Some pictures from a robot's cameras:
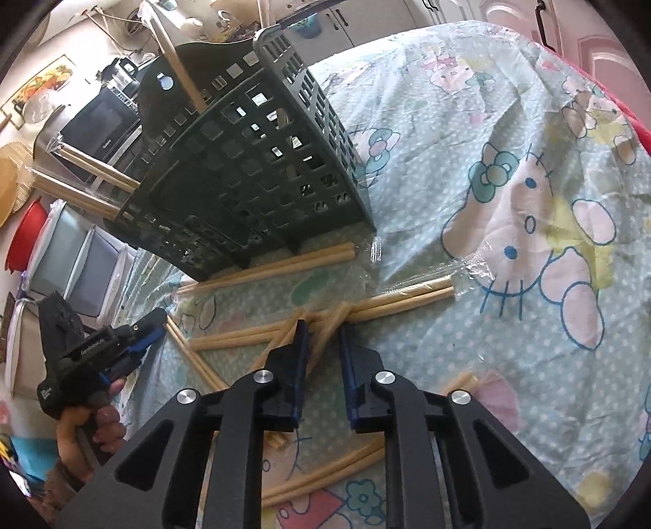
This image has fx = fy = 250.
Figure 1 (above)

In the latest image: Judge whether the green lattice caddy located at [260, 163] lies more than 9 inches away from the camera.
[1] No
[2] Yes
1
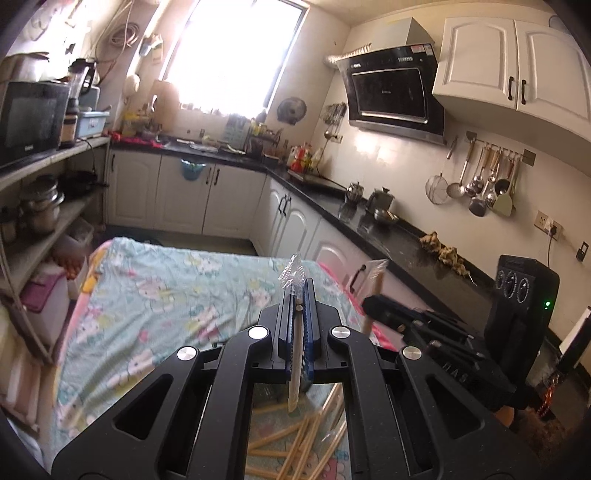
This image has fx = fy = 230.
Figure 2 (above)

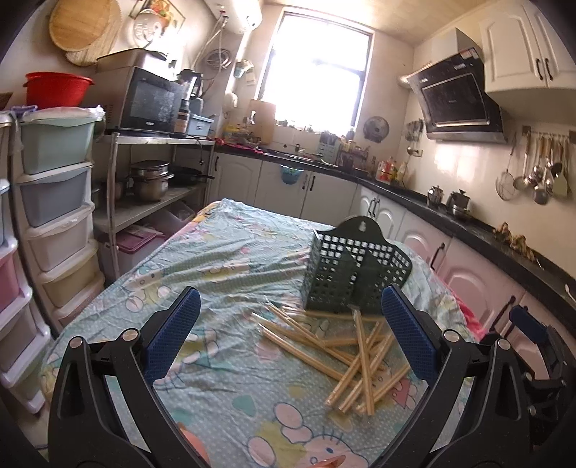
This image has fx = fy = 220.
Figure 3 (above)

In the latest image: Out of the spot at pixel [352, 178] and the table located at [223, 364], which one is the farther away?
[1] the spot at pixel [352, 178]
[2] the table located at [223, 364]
1
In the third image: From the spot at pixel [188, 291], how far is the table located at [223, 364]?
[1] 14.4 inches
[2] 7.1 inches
2
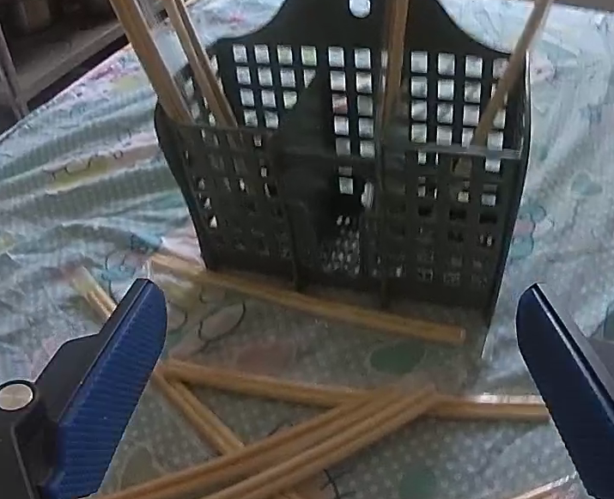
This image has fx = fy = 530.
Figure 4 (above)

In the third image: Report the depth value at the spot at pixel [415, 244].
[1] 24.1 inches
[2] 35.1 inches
2
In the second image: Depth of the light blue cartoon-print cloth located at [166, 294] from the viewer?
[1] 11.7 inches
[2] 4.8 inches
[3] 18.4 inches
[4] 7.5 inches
3
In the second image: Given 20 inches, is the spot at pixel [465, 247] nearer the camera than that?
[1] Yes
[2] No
2
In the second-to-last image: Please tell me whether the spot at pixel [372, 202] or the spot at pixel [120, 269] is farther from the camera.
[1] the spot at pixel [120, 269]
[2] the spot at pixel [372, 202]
2
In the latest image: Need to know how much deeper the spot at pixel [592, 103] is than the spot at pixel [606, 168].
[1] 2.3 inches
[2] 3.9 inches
1
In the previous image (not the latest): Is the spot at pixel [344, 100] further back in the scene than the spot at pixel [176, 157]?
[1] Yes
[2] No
1
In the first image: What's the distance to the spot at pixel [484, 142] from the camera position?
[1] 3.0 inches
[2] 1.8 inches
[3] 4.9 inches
3
